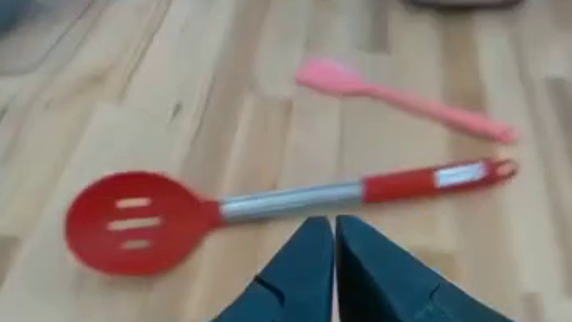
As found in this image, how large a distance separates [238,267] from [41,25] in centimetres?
36.6

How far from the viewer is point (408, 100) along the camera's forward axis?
0.48 meters

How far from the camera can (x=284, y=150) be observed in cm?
44.4

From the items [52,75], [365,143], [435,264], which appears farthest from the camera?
[52,75]

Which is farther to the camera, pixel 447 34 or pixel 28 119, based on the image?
pixel 447 34

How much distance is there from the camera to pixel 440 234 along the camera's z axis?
0.39m

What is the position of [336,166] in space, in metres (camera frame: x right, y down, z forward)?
(0.041, 0.004, 0.432)

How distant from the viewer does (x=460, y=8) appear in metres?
0.59

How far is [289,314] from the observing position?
0.214 feet

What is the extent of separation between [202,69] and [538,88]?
0.32 m

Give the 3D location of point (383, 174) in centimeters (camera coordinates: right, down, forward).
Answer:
(7.9, 1.1, 42.7)

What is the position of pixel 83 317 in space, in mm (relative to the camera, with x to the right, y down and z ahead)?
(-132, 102, 345)

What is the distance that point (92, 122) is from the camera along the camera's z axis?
1.519ft

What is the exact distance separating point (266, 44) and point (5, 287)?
0.32 meters

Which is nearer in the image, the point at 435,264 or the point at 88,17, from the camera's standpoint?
the point at 435,264

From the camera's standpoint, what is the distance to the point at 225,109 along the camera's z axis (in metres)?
0.48

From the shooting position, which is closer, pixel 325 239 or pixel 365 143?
pixel 325 239

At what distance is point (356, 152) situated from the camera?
44.4 centimetres

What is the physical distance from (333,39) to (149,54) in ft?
0.62

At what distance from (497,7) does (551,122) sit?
0.19 meters

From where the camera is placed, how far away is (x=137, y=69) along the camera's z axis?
0.51m

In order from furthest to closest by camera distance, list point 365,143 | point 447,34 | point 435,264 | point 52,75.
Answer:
1. point 447,34
2. point 52,75
3. point 365,143
4. point 435,264

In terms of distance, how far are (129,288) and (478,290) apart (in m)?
0.24
